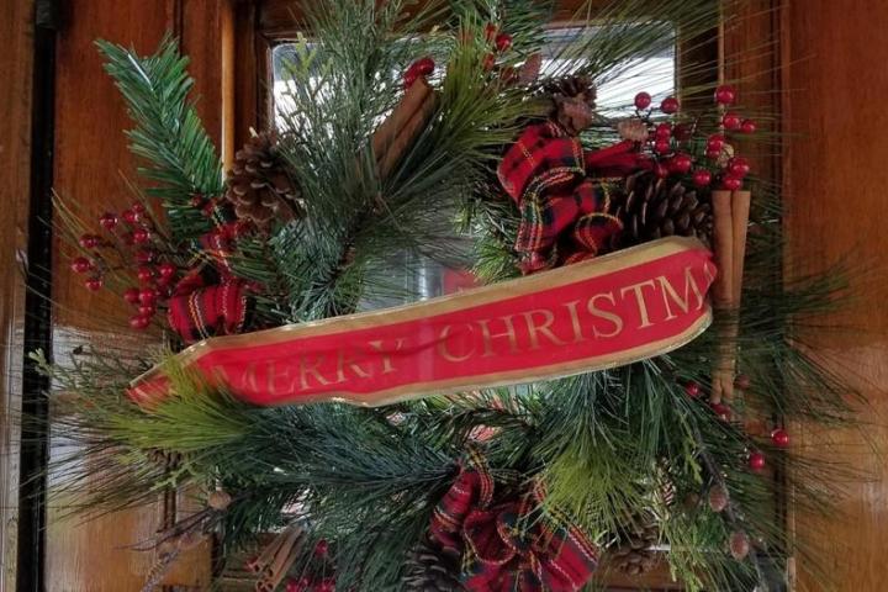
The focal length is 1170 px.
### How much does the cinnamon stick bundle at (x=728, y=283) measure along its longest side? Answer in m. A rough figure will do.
0.15 meters

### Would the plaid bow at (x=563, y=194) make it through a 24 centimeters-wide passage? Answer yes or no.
yes

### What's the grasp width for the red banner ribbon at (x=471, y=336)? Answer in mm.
65 millimeters

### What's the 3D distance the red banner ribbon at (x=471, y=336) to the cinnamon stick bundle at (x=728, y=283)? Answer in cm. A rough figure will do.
18 centimeters

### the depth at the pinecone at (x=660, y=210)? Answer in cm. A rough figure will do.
81 centimeters

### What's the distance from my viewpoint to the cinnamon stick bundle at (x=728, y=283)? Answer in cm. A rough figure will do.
81 centimeters

